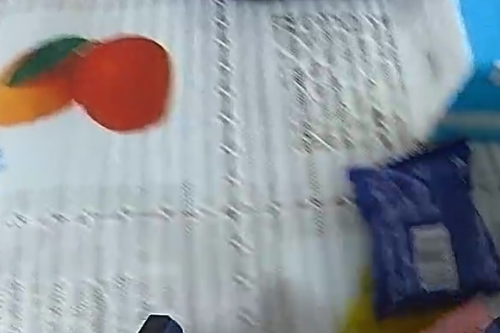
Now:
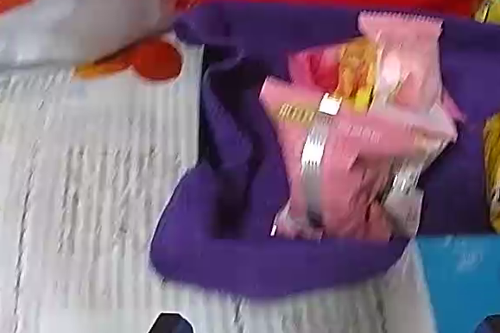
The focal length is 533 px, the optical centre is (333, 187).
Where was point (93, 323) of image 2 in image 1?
[60, 20]
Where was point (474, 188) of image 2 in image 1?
out of view
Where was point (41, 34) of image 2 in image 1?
out of view
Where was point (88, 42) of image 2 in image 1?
out of view
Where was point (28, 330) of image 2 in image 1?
out of view
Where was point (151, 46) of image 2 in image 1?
out of view
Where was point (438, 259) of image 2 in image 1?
out of view
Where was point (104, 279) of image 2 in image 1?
out of view
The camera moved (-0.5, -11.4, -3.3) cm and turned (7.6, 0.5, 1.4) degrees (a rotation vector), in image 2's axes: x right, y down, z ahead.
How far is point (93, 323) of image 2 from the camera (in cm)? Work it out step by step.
Match in image 1: (60, 20)
Lens distortion: too large to triangulate
Depth by eye: about 25.1 cm
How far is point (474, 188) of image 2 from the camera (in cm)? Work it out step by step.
Match in image 1: out of view, so can't triangulate
Depth by eye: about 34.8 cm
